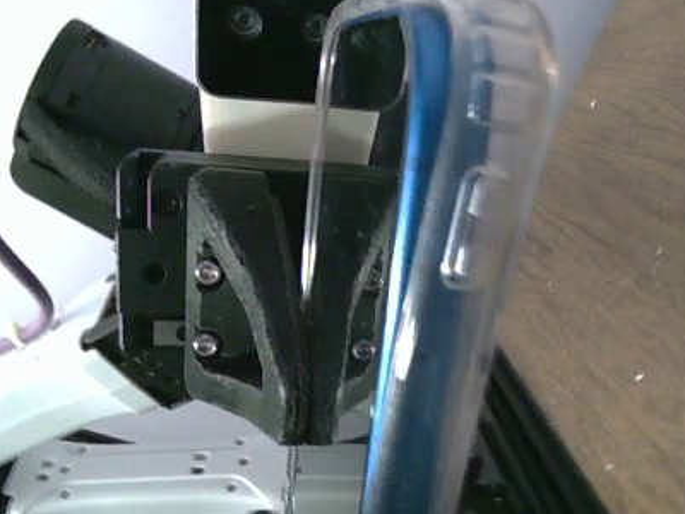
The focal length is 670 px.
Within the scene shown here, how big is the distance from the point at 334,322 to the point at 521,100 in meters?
0.083

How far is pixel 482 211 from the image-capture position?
2.50 inches

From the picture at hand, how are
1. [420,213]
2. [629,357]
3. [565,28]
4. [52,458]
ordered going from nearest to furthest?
1. [420,213]
2. [629,357]
3. [52,458]
4. [565,28]

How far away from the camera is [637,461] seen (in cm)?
35.7

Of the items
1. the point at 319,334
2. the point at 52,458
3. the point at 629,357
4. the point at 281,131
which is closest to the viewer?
the point at 319,334

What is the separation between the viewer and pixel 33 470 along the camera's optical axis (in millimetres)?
419

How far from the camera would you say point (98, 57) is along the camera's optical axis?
0.854 ft

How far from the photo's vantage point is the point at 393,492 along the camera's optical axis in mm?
73

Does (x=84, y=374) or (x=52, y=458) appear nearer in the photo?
(x=84, y=374)

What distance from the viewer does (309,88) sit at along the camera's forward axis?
0.608 feet

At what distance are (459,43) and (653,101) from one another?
46.2 centimetres

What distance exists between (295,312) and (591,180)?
42.5 cm

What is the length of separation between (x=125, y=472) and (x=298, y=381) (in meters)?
0.332

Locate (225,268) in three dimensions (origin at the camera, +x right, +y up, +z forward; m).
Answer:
(-0.028, -0.003, 0.163)

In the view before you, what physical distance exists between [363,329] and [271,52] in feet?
0.267

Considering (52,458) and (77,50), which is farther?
(52,458)

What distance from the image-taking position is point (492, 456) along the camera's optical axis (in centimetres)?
50.2

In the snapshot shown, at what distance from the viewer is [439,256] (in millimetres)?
65

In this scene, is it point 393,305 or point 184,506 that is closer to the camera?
point 393,305

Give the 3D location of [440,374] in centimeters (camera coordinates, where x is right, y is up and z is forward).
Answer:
(1.0, -1.2, 6.9)

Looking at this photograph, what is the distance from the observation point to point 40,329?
1.138 ft

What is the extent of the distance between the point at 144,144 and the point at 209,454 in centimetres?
23.6

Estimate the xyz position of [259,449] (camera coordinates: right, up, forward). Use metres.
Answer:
(-0.053, -0.124, 0.421)
